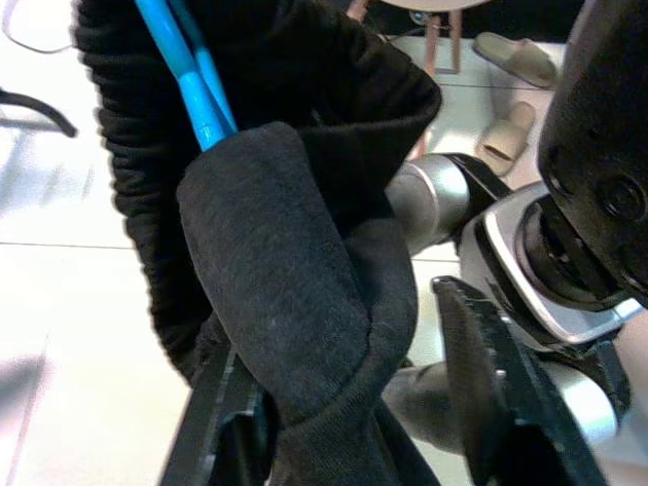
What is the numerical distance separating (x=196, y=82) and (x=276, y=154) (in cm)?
4.9

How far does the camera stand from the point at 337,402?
68mm

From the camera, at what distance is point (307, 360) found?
6.9 cm

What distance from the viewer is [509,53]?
44.30 inches

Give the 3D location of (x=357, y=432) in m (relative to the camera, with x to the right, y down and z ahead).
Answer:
(0.006, 0.031, 0.069)

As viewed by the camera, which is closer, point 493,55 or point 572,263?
point 572,263

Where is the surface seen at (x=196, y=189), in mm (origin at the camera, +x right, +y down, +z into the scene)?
(-26, -11, 84)

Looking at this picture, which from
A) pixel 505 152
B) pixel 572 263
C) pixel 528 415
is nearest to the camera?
pixel 528 415

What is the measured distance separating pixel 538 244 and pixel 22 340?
3.349ft

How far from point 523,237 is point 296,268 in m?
0.269

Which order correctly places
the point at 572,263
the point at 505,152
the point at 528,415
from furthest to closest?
1. the point at 505,152
2. the point at 572,263
3. the point at 528,415

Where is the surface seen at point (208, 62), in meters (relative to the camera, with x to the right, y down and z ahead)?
(-0.034, -0.053, 0.122)

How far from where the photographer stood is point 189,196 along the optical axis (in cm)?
8.5

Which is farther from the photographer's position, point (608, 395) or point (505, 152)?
point (505, 152)

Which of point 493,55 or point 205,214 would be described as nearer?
point 205,214

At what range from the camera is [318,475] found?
2.67 inches

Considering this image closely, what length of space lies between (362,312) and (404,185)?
30.3 cm

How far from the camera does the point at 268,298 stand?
72mm

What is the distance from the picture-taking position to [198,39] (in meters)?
0.123

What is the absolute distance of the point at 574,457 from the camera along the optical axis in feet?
0.200

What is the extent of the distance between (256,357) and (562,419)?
50 mm

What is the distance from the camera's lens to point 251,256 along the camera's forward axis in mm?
75

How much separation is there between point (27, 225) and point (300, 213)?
3.690 ft
